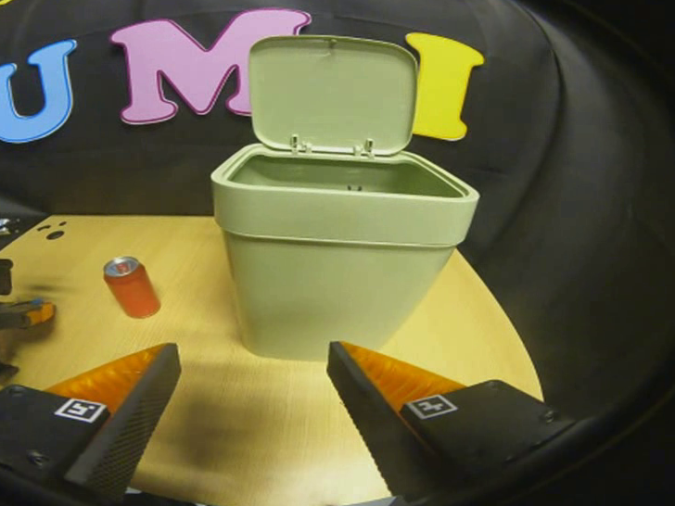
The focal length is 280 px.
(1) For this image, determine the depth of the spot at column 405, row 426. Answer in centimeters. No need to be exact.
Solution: That's 7cm.
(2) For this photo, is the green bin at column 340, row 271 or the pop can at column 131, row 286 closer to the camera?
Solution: It looks like the green bin is nearer.
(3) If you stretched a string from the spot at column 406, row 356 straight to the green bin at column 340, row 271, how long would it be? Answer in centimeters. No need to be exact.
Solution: ~24cm
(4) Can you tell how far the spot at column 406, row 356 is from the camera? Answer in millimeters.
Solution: Its depth is about 382mm.
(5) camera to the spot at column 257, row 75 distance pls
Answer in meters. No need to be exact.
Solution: That's 0.26m.
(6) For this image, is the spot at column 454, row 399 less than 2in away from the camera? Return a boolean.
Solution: False
